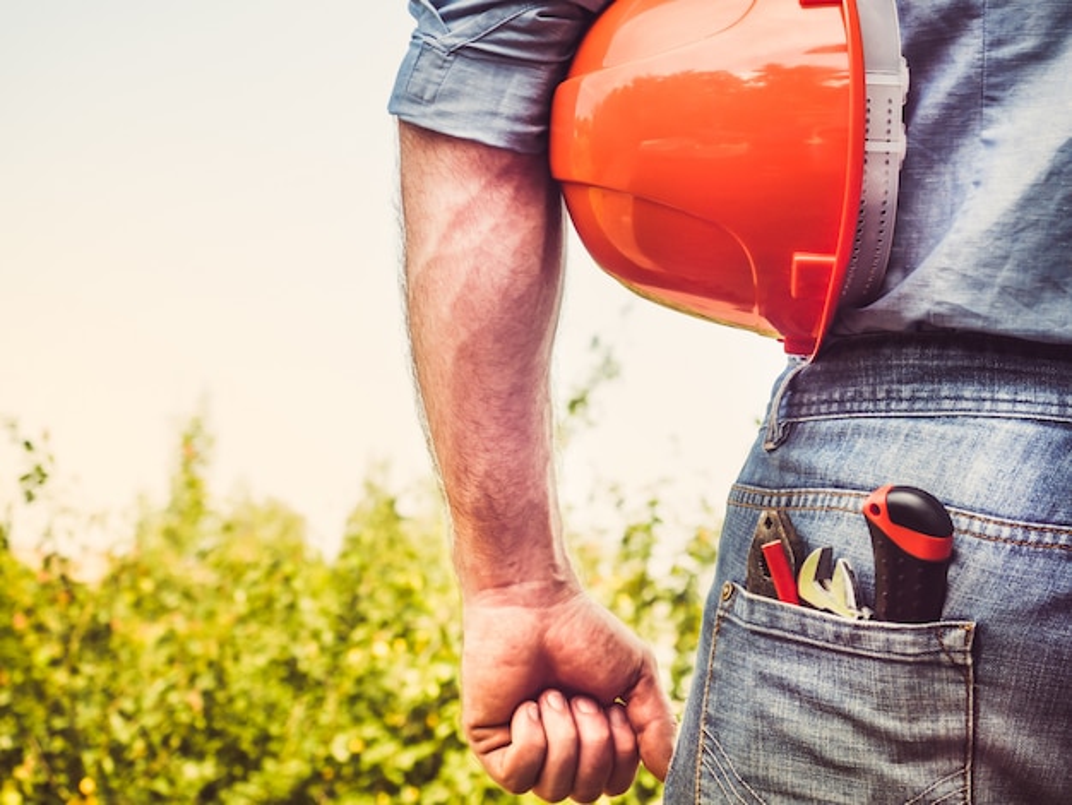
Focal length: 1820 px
(1) Estimate how far from the lens the tool in back pocket at pixel column 908, row 554 is.
Options: 39.1 inches | 16.1 inches | 25.1 inches
Solution: 39.1 inches
(2) From the camera, how far is the spot at column 975, row 221?
Options: 173.1 inches | 83.2 inches | 40.0 inches
Solution: 40.0 inches
(3) How far is the spot at column 975, row 221 from the spot at column 1006, row 471?
Options: 10.1 inches | 5.5 inches | 18.5 inches | 33.9 inches
Solution: 5.5 inches
